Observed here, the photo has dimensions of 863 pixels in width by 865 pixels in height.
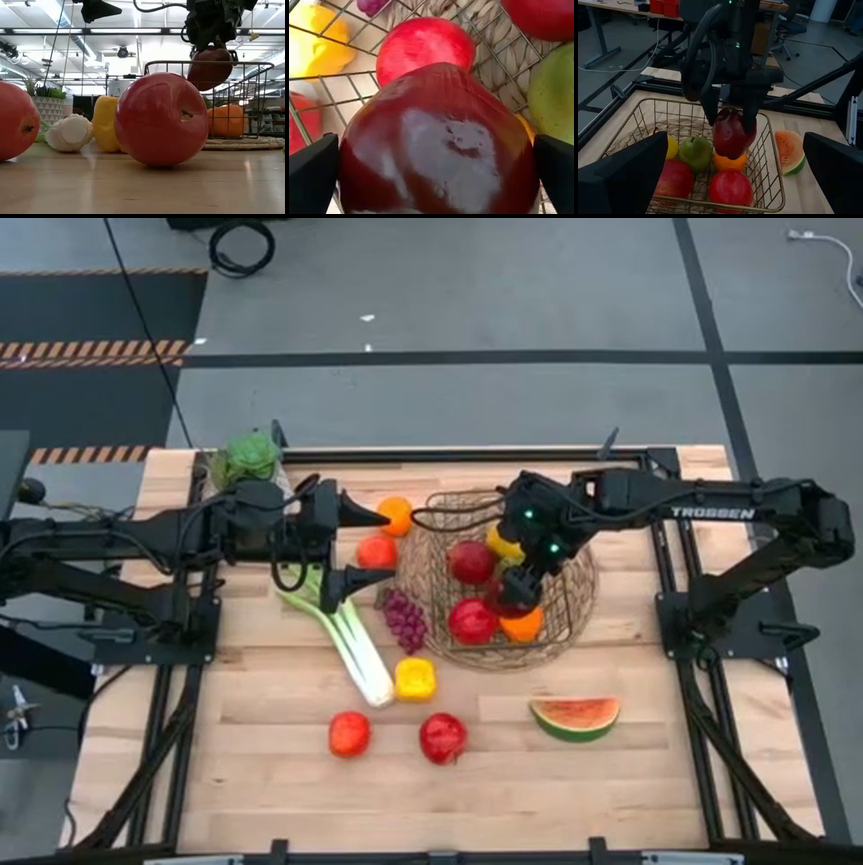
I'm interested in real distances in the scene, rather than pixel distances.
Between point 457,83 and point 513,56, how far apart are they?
152 mm

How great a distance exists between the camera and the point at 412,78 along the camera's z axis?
0.355ft

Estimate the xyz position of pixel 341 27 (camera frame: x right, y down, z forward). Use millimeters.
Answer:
(-90, -80, 270)

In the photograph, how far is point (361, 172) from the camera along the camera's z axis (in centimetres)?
9.1

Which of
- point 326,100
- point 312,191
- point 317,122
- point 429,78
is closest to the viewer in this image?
point 312,191

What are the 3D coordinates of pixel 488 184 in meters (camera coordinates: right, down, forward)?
(0.018, 0.024, 0.088)

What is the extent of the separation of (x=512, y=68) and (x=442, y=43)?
83 mm

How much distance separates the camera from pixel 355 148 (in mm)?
94

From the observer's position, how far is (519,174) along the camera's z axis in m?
0.09

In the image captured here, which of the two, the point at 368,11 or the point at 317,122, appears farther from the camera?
the point at 317,122

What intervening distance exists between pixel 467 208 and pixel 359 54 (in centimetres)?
26.2

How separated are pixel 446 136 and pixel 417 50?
4.41 inches

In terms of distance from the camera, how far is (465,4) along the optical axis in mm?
253

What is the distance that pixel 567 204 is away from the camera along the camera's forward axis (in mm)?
91

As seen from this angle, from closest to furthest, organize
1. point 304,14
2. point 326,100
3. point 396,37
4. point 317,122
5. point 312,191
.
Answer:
point 312,191 < point 396,37 < point 304,14 < point 317,122 < point 326,100

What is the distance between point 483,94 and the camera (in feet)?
0.35

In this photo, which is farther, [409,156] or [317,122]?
[317,122]

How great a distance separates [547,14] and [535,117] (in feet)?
0.21

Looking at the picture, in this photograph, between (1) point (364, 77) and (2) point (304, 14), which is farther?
(1) point (364, 77)

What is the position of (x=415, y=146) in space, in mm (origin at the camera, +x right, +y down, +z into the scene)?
(-5, 12, 88)

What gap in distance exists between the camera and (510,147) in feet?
0.31

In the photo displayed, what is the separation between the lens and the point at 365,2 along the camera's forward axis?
0.846ft

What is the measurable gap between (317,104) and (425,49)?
21.6 centimetres
